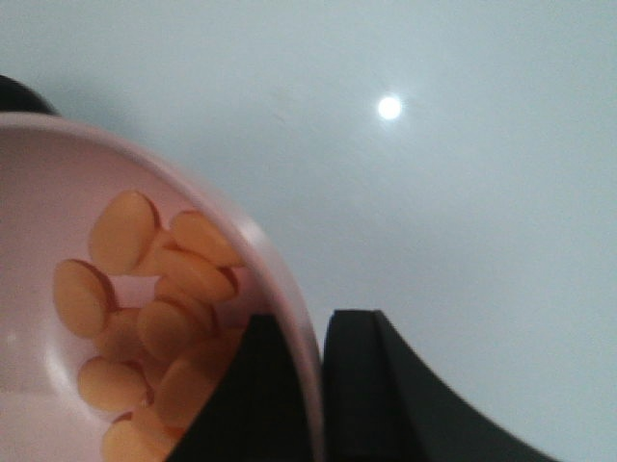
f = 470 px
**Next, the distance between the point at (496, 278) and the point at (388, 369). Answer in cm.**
20.0 cm

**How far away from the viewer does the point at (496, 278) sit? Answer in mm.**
273 mm

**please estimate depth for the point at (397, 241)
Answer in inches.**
11.3 in

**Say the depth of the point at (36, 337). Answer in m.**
0.154 m

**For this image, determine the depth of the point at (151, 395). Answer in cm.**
15.4 cm

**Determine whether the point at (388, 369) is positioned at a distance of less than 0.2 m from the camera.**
yep

